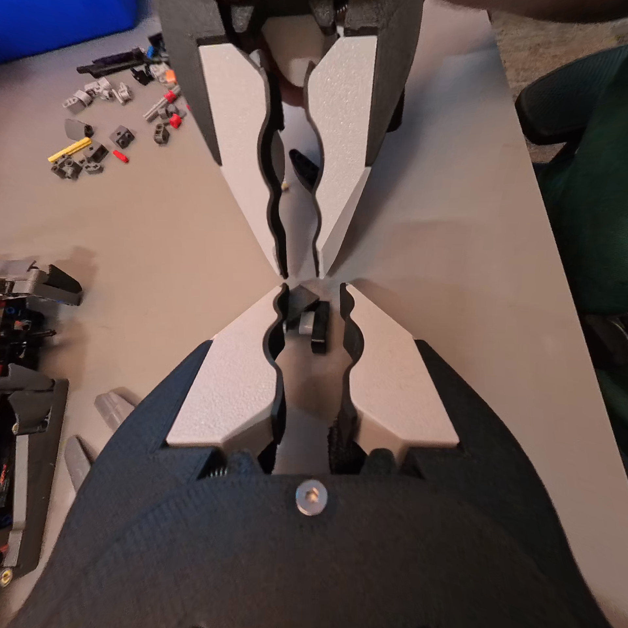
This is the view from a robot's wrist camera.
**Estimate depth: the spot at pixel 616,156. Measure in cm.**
14.7 centimeters

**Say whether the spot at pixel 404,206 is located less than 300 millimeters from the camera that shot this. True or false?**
true

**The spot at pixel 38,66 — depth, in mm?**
281 millimeters

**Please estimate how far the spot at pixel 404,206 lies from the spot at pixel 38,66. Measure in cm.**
41.6 centimeters

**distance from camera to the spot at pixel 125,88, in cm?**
24.3 centimeters

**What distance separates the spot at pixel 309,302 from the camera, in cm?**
16.0 centimeters

